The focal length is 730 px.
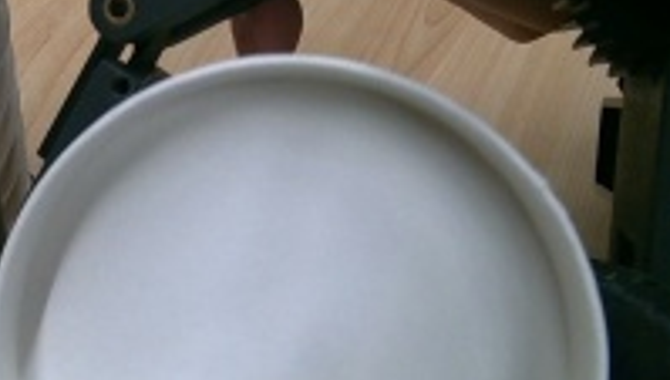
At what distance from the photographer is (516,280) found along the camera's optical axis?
0.077 metres

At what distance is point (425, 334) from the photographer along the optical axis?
0.249 feet

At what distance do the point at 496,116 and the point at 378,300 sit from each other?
26.1cm

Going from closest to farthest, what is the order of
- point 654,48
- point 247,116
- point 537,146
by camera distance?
point 247,116, point 654,48, point 537,146

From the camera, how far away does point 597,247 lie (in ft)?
0.949

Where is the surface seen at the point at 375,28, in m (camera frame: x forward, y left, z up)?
(0.345, -0.016, 0.072)

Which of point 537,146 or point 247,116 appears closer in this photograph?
point 247,116

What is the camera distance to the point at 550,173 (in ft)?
1.025

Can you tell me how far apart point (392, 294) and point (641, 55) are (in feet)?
0.168

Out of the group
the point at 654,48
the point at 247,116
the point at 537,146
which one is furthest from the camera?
the point at 537,146

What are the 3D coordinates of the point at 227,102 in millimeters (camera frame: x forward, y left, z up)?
(73, 11, 9)

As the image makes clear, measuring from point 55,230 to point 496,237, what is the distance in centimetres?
4.5

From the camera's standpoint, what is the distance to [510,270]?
0.077m

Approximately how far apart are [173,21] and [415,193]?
1.82 inches

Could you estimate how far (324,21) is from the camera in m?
0.339

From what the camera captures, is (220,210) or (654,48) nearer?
(220,210)

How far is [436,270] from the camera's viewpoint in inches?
3.02

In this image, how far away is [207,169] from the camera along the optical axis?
7.4 cm

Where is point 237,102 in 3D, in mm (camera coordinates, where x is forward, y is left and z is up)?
(73, 10, 9)

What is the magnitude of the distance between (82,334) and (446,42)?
298 millimetres

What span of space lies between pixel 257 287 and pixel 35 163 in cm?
19.5

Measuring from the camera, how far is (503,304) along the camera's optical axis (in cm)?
7.6

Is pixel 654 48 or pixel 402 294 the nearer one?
pixel 402 294
